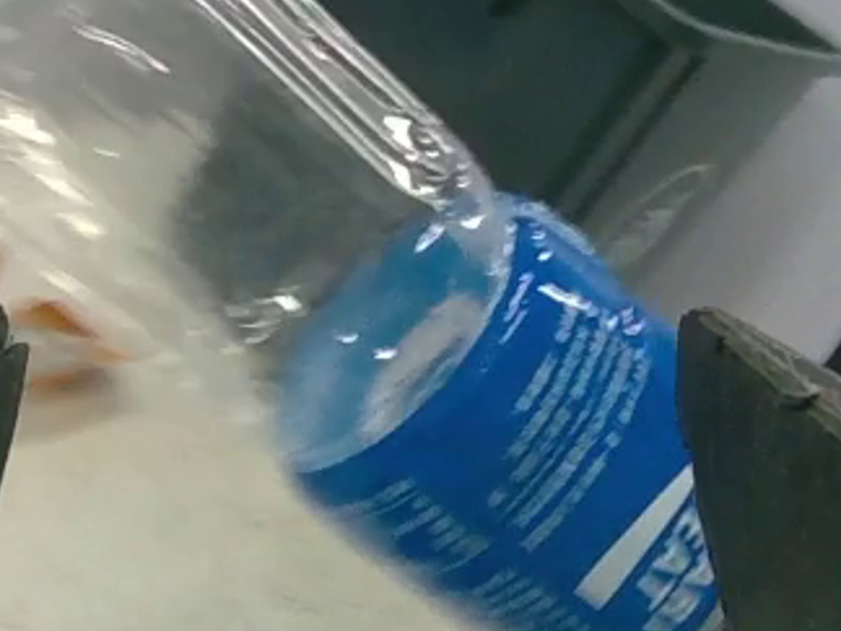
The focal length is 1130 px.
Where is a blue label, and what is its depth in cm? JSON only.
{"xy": [517, 494], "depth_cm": 16.9}
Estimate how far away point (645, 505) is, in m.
0.17
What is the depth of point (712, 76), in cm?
57.2
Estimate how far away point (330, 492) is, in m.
0.17
